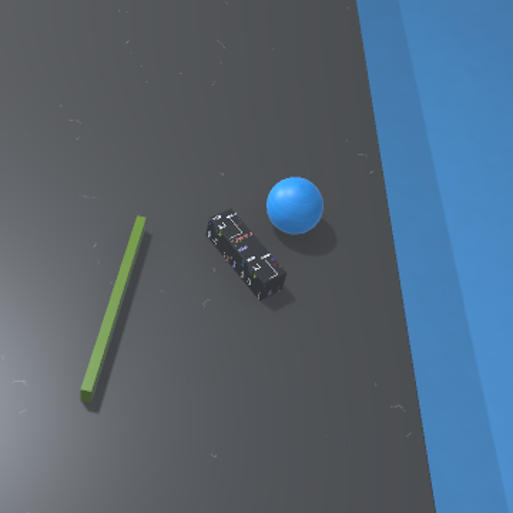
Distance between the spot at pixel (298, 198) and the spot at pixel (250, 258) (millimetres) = 91
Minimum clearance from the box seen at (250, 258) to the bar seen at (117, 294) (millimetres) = 70
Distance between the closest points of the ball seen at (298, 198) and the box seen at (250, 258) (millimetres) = 35
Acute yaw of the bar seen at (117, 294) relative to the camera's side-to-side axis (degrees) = 82
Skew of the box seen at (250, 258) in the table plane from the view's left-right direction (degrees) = 54
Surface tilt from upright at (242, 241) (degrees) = 89
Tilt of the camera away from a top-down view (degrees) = 40
